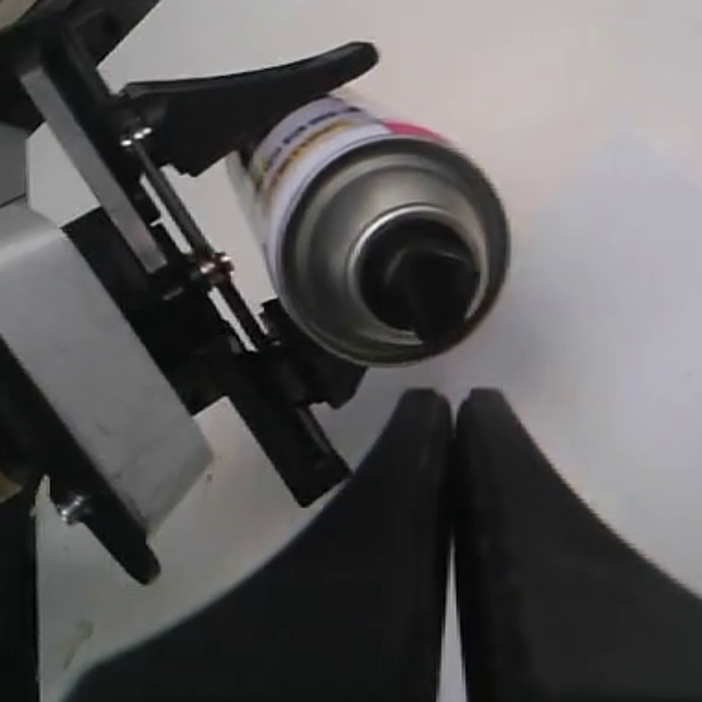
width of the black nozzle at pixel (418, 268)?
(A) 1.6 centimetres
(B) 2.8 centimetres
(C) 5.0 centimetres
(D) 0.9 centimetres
B
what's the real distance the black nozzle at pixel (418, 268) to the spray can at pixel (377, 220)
1.8 centimetres
